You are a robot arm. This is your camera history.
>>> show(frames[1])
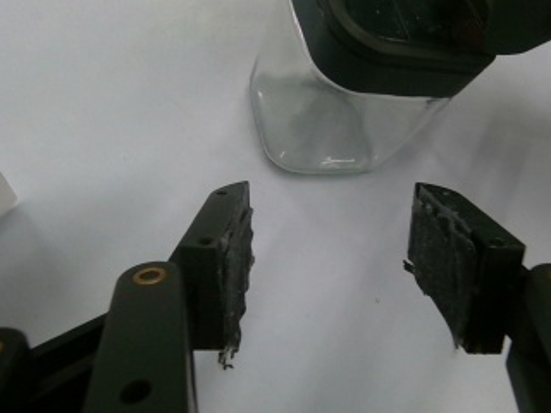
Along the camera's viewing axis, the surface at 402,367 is 16.2 cm out.
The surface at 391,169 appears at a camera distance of 21.3 cm.
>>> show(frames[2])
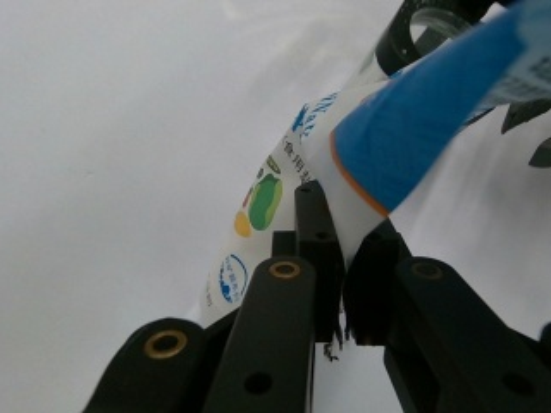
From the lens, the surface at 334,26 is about 30.4 cm away.
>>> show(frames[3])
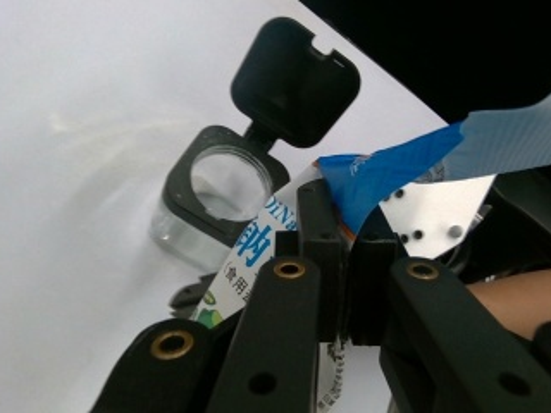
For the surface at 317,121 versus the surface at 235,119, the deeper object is the surface at 235,119.
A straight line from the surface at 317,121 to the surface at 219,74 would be 18.6 cm long.
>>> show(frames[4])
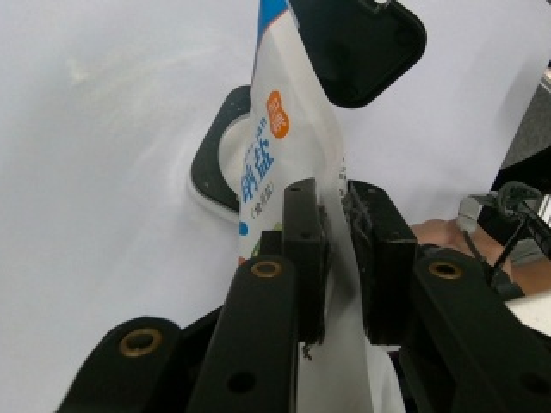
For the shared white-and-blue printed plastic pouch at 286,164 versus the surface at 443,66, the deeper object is the surface at 443,66.
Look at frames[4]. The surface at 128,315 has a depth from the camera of 27.3 cm.
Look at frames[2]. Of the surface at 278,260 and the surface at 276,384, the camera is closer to the surface at 276,384.
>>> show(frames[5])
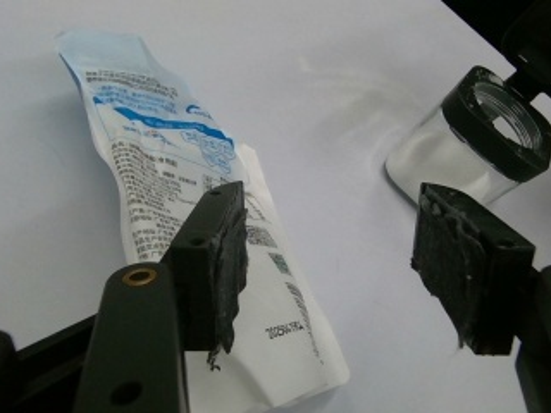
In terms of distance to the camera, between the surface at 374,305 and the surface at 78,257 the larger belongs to the surface at 374,305.
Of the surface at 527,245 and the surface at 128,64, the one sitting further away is the surface at 128,64.
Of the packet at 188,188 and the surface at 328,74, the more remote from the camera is the surface at 328,74.
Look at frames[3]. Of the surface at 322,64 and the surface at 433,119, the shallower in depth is the surface at 322,64.
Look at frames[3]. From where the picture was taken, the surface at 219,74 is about 39.4 cm away.
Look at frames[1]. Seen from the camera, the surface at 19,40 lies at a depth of 17.8 cm.
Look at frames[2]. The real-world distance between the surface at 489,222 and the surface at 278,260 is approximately 25.3 cm.
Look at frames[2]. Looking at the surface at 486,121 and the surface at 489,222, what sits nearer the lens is the surface at 489,222.
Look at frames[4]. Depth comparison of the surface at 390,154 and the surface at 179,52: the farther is the surface at 390,154.
